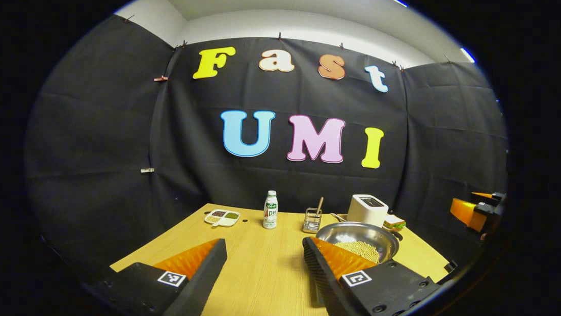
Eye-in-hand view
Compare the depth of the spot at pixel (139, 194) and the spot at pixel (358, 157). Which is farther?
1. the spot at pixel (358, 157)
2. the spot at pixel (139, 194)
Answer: 1.
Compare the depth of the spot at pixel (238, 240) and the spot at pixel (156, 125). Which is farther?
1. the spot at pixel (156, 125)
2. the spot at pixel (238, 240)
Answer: 1.
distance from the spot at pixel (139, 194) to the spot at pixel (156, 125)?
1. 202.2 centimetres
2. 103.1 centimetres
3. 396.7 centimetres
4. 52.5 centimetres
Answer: 4.
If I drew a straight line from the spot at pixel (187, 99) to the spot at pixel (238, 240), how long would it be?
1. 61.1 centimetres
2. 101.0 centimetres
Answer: 2.
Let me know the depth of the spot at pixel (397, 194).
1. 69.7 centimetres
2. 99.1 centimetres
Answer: 2.
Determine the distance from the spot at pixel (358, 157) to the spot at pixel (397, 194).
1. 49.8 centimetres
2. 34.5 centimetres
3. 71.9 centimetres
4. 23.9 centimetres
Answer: 1.
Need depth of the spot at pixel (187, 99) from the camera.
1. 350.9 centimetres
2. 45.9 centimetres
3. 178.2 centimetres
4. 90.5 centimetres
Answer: 4.
